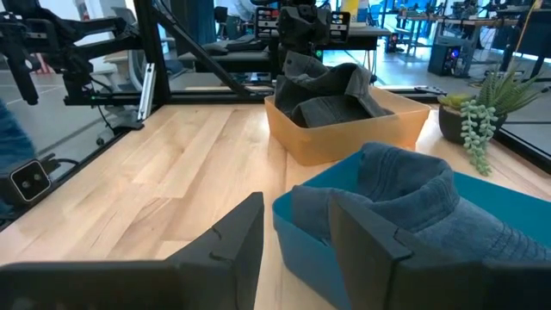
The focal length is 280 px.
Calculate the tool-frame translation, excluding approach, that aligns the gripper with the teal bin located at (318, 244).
right: 22 millimeters, then down: 80 millimeters

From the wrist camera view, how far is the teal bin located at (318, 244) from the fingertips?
114 millimeters

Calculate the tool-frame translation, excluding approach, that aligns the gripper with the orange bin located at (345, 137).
right: 100 millimeters, then down: 69 millimeters

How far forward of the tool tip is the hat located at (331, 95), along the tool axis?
369 millimeters

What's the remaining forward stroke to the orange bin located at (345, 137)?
320 millimeters

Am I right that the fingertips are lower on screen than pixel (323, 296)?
no

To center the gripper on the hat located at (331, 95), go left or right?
right

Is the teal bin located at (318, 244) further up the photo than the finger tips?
no

